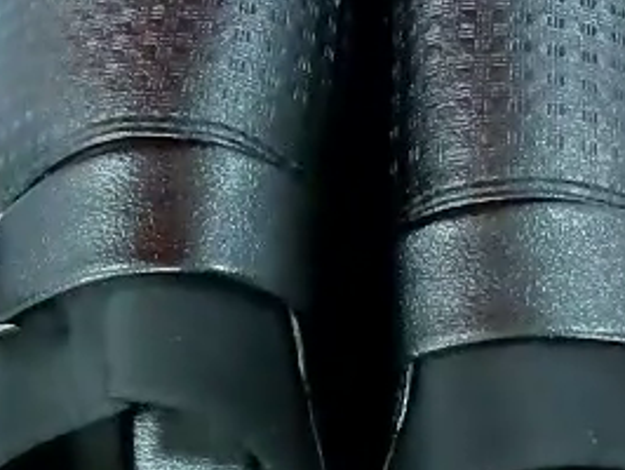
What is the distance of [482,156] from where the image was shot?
4.97 inches

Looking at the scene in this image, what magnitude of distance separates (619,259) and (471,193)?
0.024 metres

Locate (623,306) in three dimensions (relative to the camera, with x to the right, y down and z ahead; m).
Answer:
(0.043, 0.009, 0.111)

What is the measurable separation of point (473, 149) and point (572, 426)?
0.045m

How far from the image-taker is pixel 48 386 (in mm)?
116

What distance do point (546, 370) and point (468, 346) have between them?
11mm

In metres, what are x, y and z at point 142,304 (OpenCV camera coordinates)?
(-0.024, 0.010, 0.118)

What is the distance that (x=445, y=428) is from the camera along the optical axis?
0.110 metres

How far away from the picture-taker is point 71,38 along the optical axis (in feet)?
0.453

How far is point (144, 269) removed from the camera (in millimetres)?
120

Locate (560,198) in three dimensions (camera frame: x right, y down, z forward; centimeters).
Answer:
(3.6, -0.5, 12.0)

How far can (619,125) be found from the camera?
0.124 metres

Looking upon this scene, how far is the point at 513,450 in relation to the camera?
0.106 m

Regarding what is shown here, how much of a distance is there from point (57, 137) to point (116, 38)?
0.063ft

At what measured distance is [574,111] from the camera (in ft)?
0.411

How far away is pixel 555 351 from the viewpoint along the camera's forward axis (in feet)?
0.359
